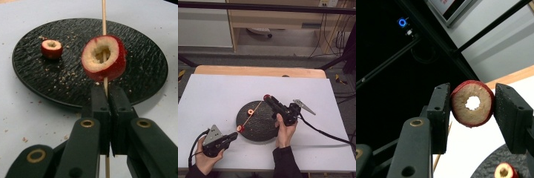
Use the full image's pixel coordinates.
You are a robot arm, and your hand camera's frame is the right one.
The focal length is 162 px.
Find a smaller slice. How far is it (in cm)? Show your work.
Location: (503, 171)
Edge pixels: (495, 170), (515, 170)
Apparent span = 515 - 495 = 20 px
Real span ~ 2.7 cm
Distance from the camera = focal length * real span / apparent span = 162 * 2.7 / 20 = 21.9 cm
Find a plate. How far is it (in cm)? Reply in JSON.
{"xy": [486, 168], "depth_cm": 24.4}
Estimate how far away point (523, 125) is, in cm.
7.4
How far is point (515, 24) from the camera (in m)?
1.367
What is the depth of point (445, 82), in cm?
157.4
